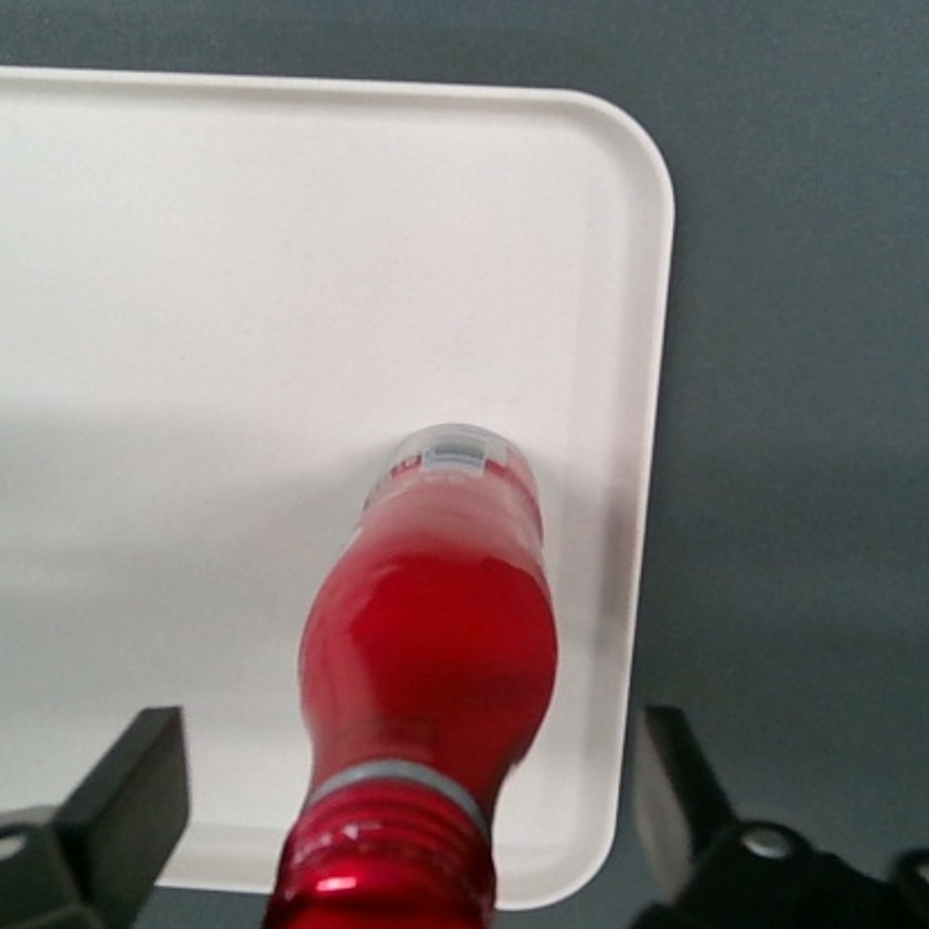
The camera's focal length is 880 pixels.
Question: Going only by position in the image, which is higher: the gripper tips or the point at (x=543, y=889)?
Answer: the gripper tips

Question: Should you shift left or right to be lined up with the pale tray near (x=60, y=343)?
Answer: left

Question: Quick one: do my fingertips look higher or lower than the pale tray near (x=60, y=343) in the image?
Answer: lower

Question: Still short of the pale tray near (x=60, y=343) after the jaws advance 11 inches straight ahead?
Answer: no

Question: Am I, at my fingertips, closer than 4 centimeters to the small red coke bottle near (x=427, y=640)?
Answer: yes

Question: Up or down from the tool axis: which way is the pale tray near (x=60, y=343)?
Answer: up

